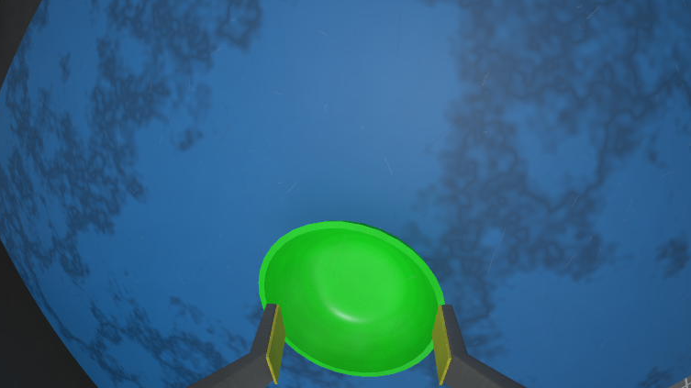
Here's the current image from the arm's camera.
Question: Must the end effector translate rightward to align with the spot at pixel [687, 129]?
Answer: Yes

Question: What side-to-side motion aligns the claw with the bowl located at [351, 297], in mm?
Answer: 3 millimetres to the left

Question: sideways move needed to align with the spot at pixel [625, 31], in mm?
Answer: 109 millimetres to the right

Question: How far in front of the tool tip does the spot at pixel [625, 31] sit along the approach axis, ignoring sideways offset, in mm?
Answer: 47 millimetres

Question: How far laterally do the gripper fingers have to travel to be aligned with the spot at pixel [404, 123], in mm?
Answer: 18 millimetres to the right

